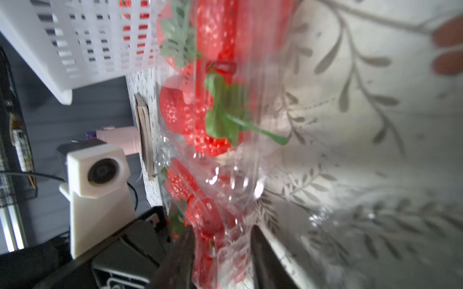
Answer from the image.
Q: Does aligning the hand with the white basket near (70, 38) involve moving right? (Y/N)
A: N
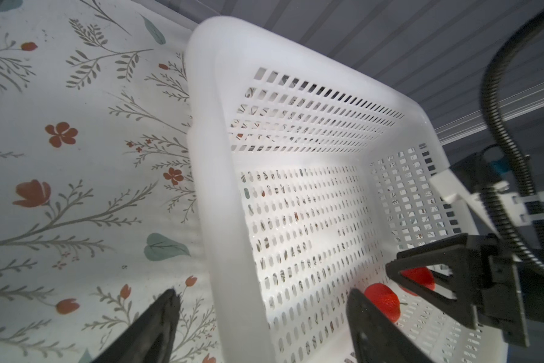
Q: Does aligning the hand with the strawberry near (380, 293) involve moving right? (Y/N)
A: Y
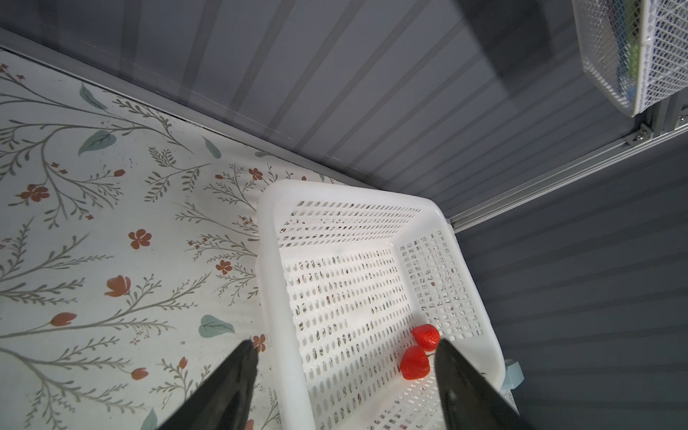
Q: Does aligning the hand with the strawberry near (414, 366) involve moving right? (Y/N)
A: Y
